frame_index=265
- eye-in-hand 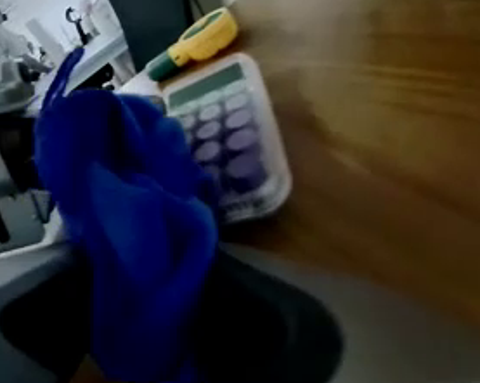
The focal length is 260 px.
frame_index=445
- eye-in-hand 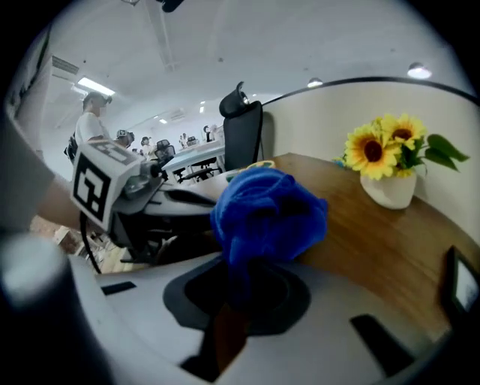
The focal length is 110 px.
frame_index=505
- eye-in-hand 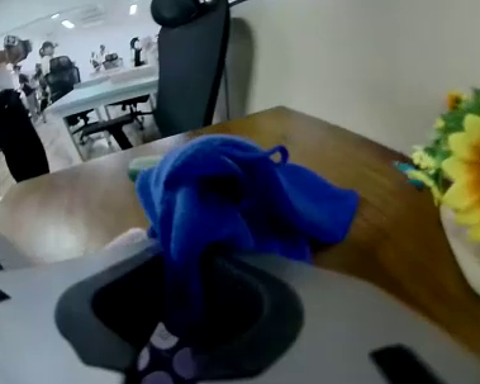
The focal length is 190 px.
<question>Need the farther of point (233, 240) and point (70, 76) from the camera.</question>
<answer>Point (70, 76)</answer>
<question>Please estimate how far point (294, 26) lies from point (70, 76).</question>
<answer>2988 millimeters</answer>
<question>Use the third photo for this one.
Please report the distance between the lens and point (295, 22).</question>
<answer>294 millimeters</answer>
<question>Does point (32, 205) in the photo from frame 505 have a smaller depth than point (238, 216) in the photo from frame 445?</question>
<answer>No</answer>
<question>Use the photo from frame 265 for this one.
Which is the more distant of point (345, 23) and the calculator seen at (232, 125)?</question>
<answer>Point (345, 23)</answer>
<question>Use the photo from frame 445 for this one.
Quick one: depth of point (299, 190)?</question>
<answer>98 millimeters</answer>
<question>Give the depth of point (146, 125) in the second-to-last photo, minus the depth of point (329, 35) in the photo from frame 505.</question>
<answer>2540 millimeters</answer>
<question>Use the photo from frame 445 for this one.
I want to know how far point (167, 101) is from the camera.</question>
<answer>2571 millimeters</answer>
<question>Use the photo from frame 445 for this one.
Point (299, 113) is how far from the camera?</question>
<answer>381 millimeters</answer>
